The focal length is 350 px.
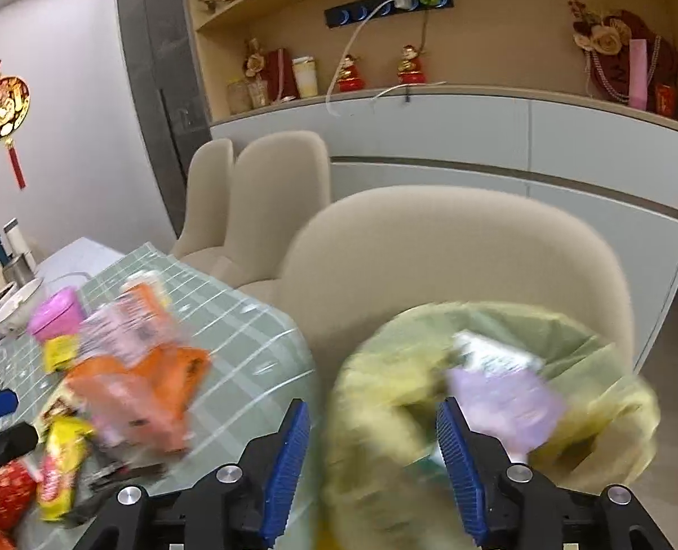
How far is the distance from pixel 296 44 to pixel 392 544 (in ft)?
5.122

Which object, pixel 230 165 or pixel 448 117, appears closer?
pixel 448 117

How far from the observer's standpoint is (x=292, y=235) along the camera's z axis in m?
0.963

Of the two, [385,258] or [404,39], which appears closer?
[385,258]

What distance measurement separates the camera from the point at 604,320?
9.27 inches

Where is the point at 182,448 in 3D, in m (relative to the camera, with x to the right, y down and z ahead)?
(-0.129, 0.133, 0.233)

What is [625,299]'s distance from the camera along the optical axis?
231mm

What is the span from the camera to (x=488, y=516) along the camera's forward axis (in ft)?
0.184

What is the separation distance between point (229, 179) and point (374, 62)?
67.0 cm

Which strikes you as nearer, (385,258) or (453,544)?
(453,544)

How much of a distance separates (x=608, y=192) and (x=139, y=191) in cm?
232.6

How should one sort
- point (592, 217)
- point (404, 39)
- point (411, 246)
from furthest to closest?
point (404, 39)
point (592, 217)
point (411, 246)

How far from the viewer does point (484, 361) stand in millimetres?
249

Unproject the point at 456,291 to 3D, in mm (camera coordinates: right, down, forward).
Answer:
(110, 15, 315)

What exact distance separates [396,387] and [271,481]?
17.1cm

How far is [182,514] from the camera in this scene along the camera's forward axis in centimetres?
6.1

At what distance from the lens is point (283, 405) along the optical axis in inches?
11.39

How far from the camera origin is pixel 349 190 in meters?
1.076

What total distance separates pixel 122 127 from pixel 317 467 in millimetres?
2253

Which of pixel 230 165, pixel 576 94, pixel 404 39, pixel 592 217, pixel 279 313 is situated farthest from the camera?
pixel 230 165

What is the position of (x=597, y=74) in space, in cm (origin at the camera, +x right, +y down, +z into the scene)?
(67.5, -59.2, 64.0)

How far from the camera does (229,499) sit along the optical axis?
6.5 cm

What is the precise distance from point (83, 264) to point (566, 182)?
3.973 feet
